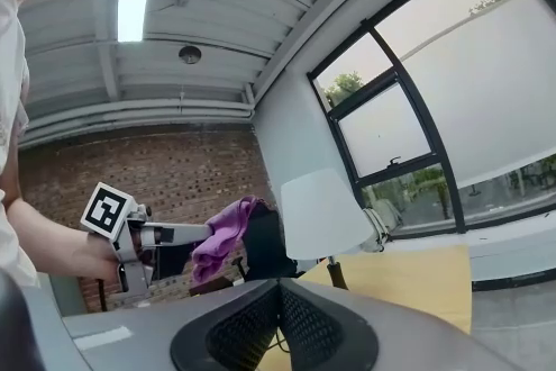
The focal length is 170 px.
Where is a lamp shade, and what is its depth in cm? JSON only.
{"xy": [325, 223], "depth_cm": 31.9}
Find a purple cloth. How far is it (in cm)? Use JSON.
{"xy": [229, 223], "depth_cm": 26.0}
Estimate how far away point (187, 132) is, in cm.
206.1
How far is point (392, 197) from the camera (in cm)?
155.8
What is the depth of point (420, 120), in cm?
112.7
